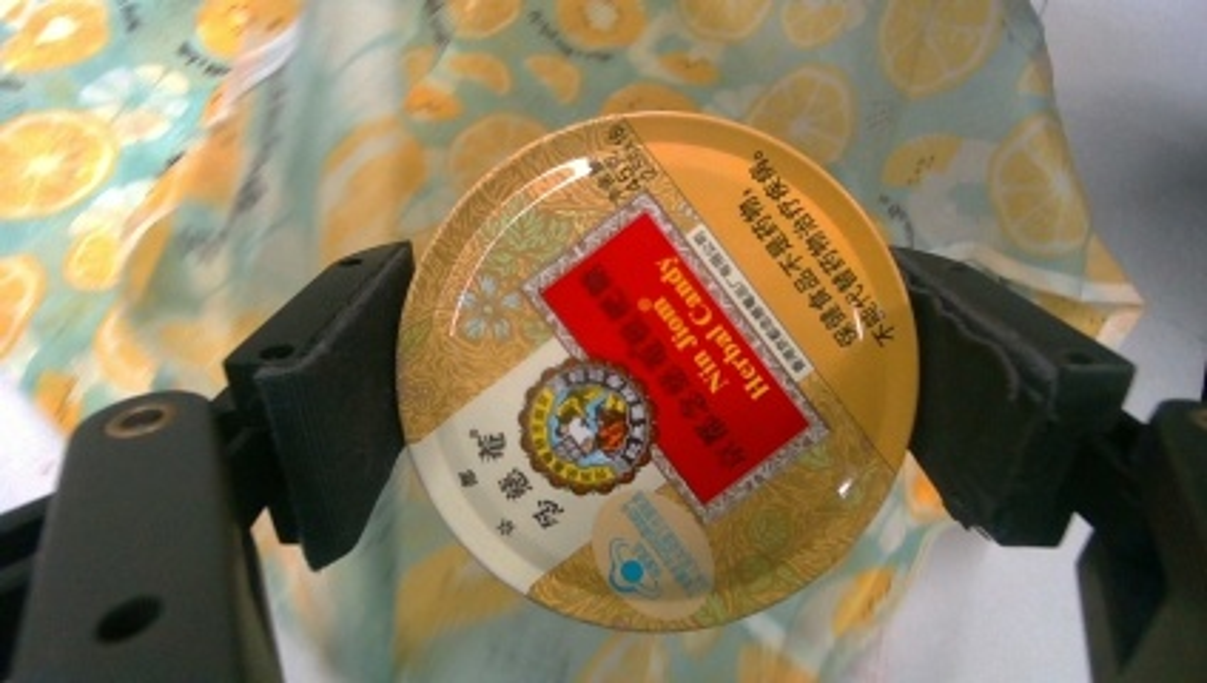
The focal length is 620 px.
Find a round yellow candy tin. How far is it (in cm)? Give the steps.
Position in the image: (659, 345)
Endpoints: (399, 372), (915, 372)
Apparent span = 915 - 399 = 516 px
True span ≈ 6.4 cm
Depth = focal length · true span / apparent span = 620 · 6.4 / 516 = 7.7 cm
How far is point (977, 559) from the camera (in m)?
0.210
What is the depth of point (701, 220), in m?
0.075
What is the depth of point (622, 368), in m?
0.075
